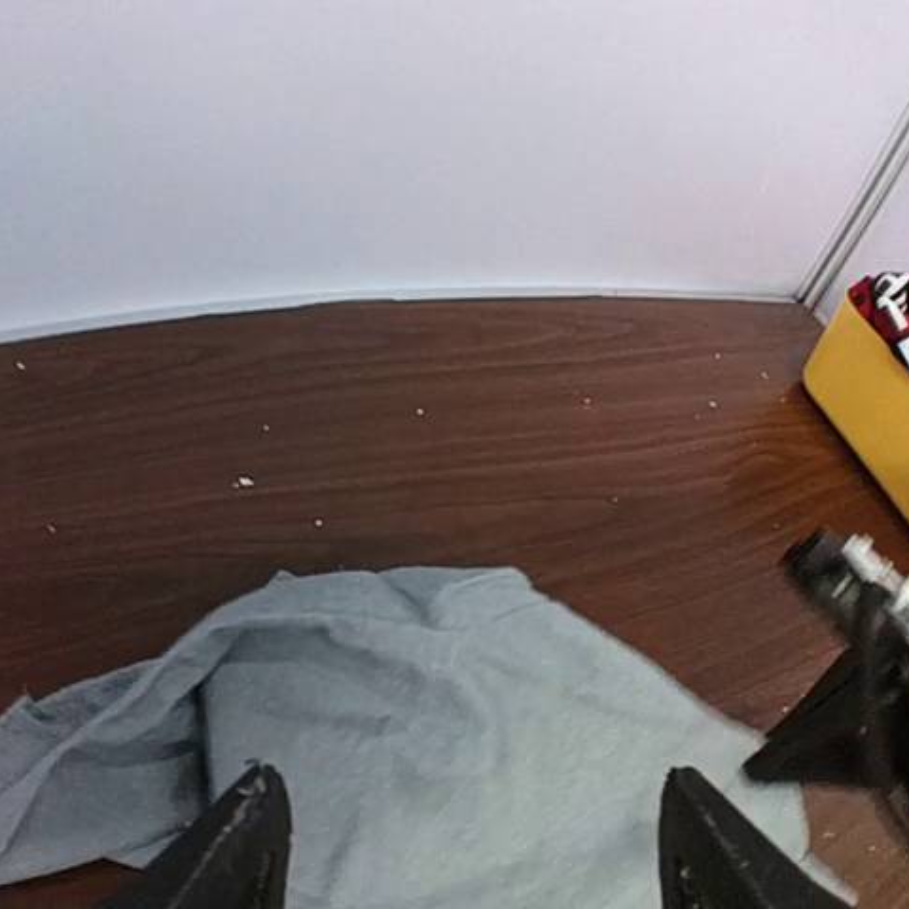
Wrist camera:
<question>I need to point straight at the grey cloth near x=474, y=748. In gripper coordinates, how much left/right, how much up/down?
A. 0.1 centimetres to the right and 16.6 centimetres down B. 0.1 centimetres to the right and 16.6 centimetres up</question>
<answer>A. 0.1 centimetres to the right and 16.6 centimetres down</answer>
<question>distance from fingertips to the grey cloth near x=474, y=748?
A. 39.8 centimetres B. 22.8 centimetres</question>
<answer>B. 22.8 centimetres</answer>
